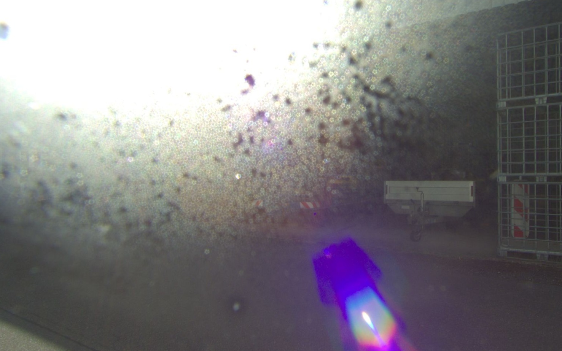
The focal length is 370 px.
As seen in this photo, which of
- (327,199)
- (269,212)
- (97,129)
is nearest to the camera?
(269,212)

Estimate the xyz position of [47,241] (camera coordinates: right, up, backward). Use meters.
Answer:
(-5.13, -1.39, -8.40)

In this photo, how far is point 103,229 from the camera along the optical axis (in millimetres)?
9955

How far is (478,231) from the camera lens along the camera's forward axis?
28.1 ft

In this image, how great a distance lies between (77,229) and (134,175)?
10130mm

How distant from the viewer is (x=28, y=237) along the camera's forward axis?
8.74 meters

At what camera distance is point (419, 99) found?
1662cm

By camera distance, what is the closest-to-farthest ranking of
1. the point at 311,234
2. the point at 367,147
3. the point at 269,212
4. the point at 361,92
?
the point at 311,234
the point at 269,212
the point at 361,92
the point at 367,147

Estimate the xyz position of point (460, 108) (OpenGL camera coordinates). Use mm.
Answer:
(8662, 3116, -17771)

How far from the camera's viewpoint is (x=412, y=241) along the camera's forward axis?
7.34 m

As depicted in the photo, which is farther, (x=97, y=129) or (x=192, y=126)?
(x=97, y=129)

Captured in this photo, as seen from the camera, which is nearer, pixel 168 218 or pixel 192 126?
pixel 168 218

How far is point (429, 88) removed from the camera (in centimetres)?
1524

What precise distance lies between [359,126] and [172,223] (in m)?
14.8

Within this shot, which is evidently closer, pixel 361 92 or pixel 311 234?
pixel 311 234

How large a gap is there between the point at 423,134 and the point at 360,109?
406 centimetres

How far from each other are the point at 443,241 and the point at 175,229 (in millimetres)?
6253

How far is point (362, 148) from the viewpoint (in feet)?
55.7

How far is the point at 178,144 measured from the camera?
31.3m

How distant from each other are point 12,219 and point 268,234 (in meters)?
9.09

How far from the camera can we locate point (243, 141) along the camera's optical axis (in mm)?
10278

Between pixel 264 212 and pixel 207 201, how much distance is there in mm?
2910

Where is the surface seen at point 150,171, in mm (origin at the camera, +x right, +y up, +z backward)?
(-7091, 206, -20607)
